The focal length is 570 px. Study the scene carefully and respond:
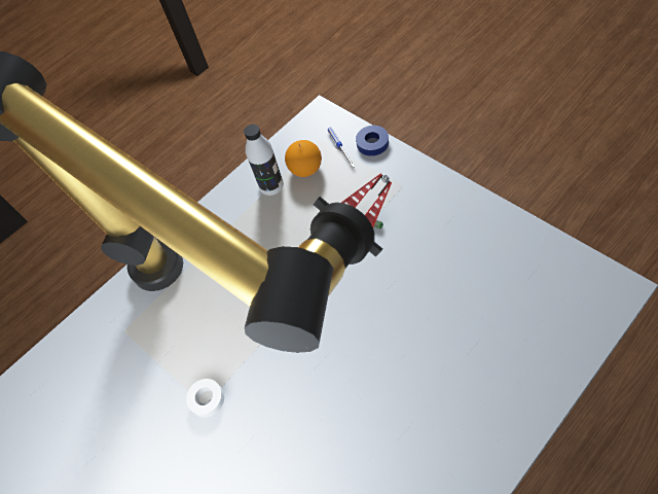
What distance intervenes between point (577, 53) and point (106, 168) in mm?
2523

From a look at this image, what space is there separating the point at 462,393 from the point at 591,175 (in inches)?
64.37

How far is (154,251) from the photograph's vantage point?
3.521 feet

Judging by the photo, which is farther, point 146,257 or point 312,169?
point 312,169

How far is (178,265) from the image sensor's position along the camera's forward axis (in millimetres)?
1121

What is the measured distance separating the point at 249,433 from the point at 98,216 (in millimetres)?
438

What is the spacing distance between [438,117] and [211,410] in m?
1.900

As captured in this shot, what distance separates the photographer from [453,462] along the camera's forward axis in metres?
0.888

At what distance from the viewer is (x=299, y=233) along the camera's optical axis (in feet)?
3.779

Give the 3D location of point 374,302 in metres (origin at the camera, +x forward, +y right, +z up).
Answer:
(1.050, 0.084, -0.101)

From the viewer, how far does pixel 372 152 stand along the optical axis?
122.3 centimetres

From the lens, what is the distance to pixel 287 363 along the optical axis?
1010 mm

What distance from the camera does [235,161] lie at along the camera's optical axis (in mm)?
2555

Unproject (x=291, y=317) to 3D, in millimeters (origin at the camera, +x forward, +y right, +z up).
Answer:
(559, -37, -69)

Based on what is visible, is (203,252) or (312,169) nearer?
(203,252)

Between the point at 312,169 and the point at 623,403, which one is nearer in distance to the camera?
the point at 312,169

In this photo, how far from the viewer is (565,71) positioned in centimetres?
256.6
